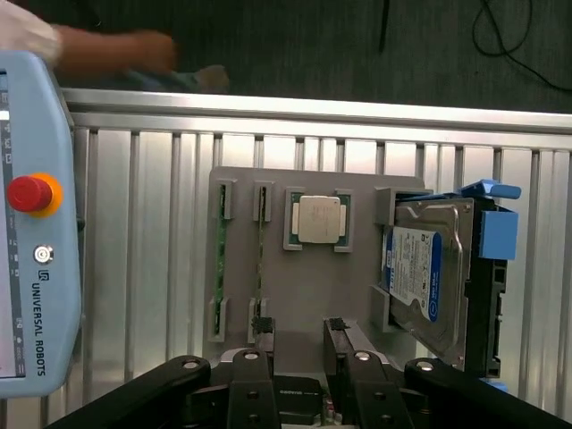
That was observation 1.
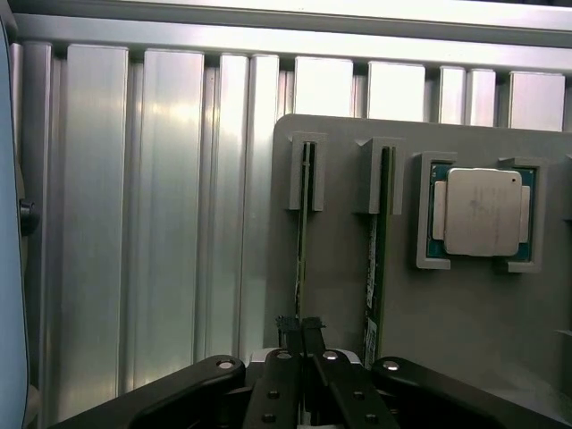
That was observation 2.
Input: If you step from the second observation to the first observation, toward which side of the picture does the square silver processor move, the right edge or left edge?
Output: left edge
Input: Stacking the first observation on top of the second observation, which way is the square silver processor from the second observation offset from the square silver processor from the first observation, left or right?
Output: right
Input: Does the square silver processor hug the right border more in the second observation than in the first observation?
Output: yes
